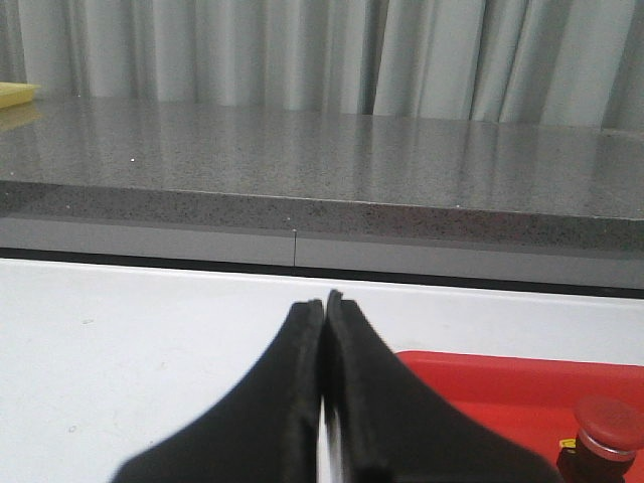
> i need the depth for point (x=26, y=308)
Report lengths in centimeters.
48.6
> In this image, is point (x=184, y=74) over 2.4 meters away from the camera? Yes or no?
no
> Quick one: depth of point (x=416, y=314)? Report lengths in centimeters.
51.1
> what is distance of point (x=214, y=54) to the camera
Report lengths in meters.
1.115
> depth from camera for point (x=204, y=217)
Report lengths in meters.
0.553
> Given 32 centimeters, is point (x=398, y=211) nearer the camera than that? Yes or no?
no
